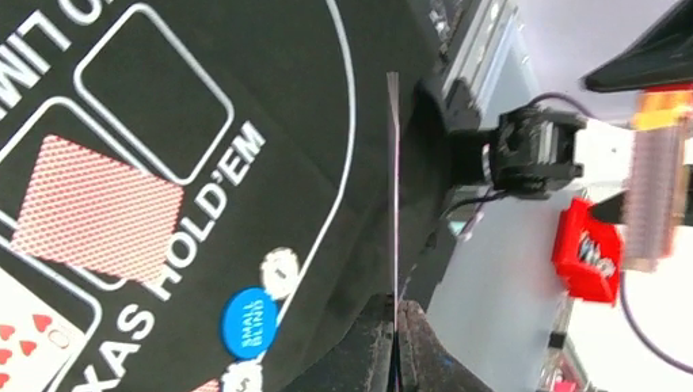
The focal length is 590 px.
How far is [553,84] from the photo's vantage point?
34.97 inches

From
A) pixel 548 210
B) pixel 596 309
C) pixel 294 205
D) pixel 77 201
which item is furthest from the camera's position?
pixel 596 309

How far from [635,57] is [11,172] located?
1.007 ft

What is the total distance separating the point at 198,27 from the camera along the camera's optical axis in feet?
1.304

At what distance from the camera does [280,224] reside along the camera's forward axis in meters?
0.454

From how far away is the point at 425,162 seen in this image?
0.614 m

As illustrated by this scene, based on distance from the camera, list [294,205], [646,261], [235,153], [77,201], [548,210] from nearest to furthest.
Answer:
1. [646,261]
2. [77,201]
3. [235,153]
4. [294,205]
5. [548,210]

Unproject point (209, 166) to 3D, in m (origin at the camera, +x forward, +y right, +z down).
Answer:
(0.403, -0.090, -0.019)

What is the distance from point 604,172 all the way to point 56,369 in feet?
1.542

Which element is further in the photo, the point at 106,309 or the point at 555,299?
the point at 555,299

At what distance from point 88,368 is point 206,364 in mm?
83

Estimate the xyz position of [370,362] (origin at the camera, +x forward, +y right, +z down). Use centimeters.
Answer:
(9.7, 0.4, 2.8)

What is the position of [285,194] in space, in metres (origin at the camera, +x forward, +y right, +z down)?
(0.459, -0.046, 0.000)

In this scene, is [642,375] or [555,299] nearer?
[555,299]

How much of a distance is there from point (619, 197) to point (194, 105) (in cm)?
26.6

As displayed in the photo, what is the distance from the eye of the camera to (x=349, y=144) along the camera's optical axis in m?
0.521

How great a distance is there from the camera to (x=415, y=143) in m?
0.599

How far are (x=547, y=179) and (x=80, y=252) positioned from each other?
0.403 m

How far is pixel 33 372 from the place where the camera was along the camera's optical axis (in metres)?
0.311

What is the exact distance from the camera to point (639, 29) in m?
0.753

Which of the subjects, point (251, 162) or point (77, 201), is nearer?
point (77, 201)

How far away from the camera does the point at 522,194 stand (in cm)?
57.2

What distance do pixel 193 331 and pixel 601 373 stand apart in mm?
967
